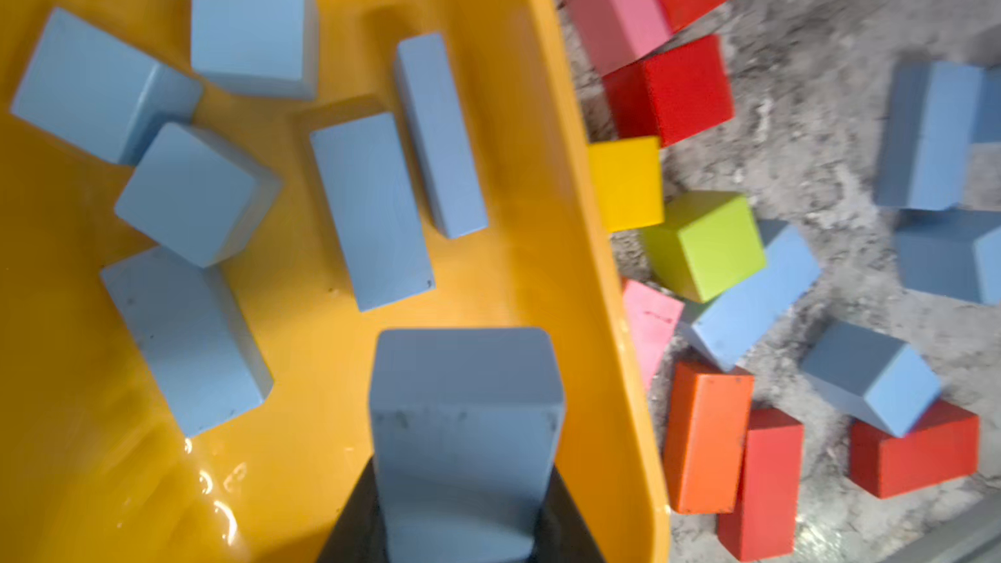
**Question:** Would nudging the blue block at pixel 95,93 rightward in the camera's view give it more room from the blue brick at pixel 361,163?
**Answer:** no

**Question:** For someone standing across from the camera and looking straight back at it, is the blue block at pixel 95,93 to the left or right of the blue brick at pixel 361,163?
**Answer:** right

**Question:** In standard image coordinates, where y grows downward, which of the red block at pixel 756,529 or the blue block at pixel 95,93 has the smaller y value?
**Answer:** the blue block

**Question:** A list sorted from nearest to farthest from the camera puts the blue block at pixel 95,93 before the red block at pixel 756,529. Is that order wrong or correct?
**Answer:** correct

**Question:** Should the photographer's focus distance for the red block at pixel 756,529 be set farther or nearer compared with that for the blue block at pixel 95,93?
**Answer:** farther

